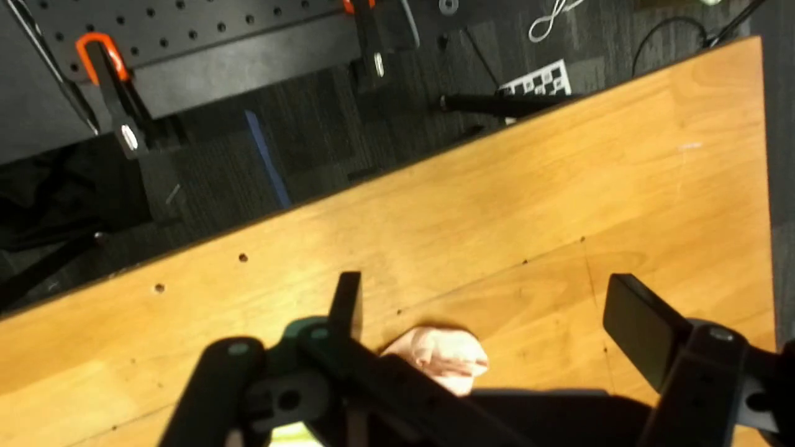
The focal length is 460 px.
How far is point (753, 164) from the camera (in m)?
0.504
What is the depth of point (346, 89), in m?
1.377
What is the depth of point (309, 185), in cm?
144.4
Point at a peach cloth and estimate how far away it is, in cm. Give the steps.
Pixel: (443, 351)
Edge pixels: (405, 332), (481, 374)
Span in pixels = √((481 - 405)² + (374 - 332)²) = 87 px
Physical span ≈ 9.3 cm
Distance = focal length · physical span / span in pixels = 460 · 9.3 / 87 = 49.2 cm
